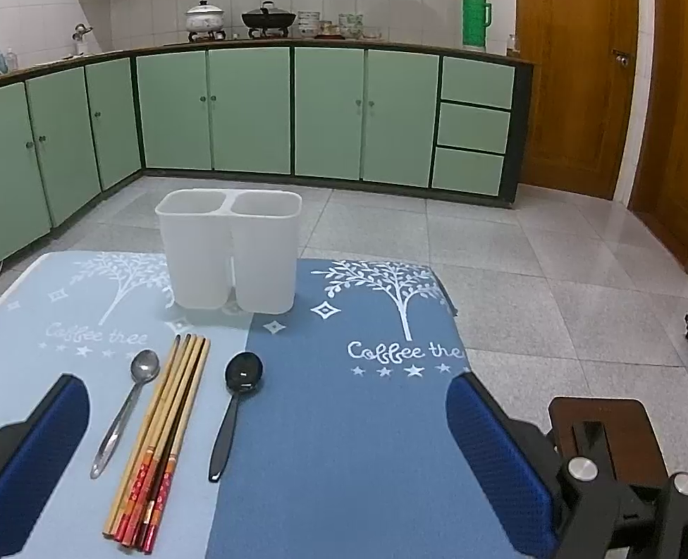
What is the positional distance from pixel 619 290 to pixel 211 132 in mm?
2201

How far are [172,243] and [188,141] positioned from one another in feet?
6.871

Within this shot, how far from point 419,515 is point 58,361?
380 mm

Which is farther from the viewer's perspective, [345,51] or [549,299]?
[345,51]

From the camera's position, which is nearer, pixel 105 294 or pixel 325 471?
pixel 325 471

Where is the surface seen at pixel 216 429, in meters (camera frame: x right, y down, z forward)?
(-0.105, 0.130, 0.342)

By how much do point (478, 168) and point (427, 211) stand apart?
0.376 meters

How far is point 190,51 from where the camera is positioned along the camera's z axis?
6.477 ft

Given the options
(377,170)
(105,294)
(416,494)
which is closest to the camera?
(416,494)

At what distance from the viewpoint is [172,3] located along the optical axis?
90.27 inches

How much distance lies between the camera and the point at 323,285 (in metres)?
0.544

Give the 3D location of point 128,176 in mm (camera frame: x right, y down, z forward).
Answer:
(-1234, -598, 2230)

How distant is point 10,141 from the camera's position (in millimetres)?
1270

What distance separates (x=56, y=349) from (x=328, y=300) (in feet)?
1.056

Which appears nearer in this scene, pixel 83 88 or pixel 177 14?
pixel 83 88

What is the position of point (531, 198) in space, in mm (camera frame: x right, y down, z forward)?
(1142, -465, 2405)

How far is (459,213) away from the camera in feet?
6.963

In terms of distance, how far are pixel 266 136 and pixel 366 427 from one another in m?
2.084

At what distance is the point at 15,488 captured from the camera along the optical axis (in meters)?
0.058

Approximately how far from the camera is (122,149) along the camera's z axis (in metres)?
2.118

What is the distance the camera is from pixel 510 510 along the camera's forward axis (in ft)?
0.257

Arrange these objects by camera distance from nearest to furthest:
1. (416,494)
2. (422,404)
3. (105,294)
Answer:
1. (416,494)
2. (422,404)
3. (105,294)

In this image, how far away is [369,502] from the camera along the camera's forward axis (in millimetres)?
297
